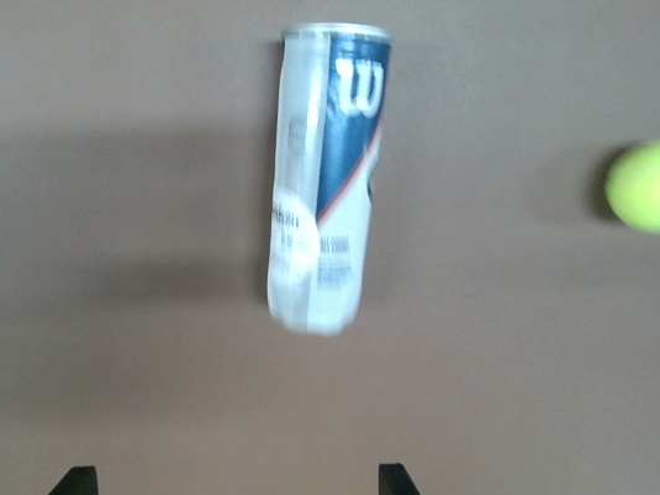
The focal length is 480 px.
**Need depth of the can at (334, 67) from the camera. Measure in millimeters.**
295 millimeters

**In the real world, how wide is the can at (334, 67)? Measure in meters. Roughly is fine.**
0.06 meters

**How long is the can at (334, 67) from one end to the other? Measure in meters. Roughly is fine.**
0.21 meters

